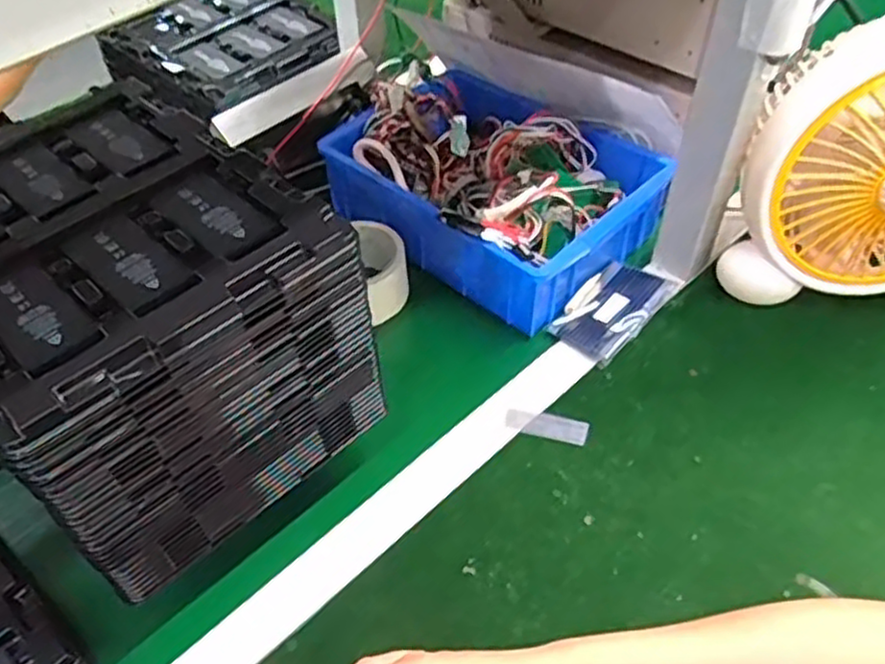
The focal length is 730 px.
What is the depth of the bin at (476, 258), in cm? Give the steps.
Opposite edges: (361, 113), (608, 266)
Physical size ≈ 28.9 cm
Size in pixels = √((608 - 361)² + (266 - 113)²) = 291 px
Depth = focal length · physical size / size in pixels = 730 · 28.9 / 291 = 72.5 cm
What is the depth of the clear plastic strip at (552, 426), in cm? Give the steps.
Opposite edges: (506, 417), (588, 435)
Physical size ≈ 6.9 cm
Size in pixels = √((588 - 506)² + (435 - 417)²) = 84 px
Depth = focal length · physical size / size in pixels = 730 · 6.9 / 84 = 60.0 cm
